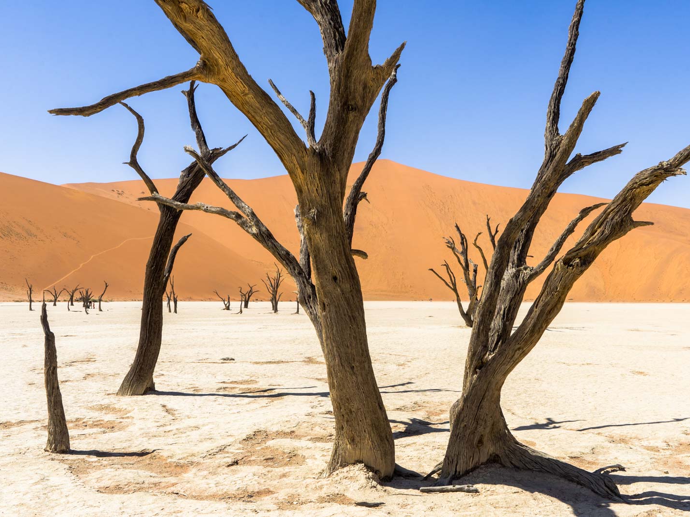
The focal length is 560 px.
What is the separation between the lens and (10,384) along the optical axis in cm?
850

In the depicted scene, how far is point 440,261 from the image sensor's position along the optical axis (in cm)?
6941

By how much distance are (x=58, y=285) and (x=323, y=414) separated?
4901 centimetres

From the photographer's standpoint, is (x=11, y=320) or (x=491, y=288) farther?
(x=11, y=320)

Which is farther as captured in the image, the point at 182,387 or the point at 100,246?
the point at 100,246

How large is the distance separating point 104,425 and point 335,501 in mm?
3605

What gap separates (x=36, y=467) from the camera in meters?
4.62

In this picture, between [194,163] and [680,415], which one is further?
[194,163]

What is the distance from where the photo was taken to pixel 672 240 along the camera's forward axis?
66005 millimetres

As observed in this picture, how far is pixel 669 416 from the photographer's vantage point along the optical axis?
21.1 ft

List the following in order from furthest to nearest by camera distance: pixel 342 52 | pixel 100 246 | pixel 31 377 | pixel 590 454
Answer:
pixel 100 246 > pixel 31 377 > pixel 590 454 > pixel 342 52

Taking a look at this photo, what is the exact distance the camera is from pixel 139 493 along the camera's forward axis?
400 centimetres

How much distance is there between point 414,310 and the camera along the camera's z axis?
113ft

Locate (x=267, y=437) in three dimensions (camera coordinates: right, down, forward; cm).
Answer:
(-75, 175, 552)

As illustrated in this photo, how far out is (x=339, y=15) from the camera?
3.97 meters

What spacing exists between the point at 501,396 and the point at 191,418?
4214 mm

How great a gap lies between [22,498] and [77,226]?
61.0 m

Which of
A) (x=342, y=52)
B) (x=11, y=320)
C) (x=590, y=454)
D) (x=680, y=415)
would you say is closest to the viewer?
(x=342, y=52)

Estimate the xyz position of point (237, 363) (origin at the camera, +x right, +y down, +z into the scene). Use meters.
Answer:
(-2.08, 2.04, 11.02)

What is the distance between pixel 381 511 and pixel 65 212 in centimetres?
6489

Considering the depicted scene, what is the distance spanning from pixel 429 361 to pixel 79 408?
21.1ft

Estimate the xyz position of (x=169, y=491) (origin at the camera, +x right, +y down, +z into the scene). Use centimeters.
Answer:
(-125, 167, 406)

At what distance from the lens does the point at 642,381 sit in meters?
8.79
